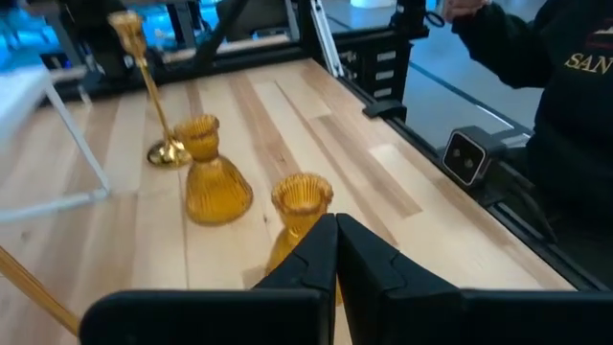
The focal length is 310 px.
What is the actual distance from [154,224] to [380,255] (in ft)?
1.014

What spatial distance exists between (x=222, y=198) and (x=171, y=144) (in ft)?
0.501

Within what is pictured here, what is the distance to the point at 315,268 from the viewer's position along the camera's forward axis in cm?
6.6

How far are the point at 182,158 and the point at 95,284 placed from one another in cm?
18.2

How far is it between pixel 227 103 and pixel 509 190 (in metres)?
0.437

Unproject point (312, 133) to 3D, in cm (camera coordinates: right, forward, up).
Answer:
(0.6, 44.5, 6.0)

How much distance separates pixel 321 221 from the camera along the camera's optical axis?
9.7 cm

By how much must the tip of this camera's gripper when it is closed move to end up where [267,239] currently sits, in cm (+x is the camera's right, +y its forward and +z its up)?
(-5.0, 18.9, -4.2)

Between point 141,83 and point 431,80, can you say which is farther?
point 431,80

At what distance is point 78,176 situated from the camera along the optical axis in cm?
39.6

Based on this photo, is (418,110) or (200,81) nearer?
(200,81)

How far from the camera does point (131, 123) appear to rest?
0.503 metres

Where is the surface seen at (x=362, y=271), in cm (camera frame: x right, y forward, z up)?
(1.2, 7.1, -2.2)

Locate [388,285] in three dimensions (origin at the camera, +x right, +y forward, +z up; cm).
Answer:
(1.5, 6.0, -2.1)

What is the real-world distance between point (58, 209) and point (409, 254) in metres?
0.384

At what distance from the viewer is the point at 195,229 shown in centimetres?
31.4

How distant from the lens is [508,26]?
59.5 centimetres

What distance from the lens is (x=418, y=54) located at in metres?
3.400

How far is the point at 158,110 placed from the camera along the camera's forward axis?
0.391m

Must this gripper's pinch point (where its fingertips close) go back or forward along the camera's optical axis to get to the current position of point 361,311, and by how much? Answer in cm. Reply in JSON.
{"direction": "back", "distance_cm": 3.6}

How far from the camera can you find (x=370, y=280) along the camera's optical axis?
0.065 metres

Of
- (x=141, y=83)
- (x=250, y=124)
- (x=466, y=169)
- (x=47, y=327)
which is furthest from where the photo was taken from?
(x=141, y=83)

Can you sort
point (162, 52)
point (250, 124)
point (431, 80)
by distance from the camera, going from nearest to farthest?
point (250, 124) → point (162, 52) → point (431, 80)

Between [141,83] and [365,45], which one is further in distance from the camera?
[365,45]

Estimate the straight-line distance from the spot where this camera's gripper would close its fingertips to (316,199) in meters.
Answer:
0.090

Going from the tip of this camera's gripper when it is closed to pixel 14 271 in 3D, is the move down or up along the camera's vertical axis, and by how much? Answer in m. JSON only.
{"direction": "down", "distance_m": 0.022}

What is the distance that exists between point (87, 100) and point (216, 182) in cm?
42.5
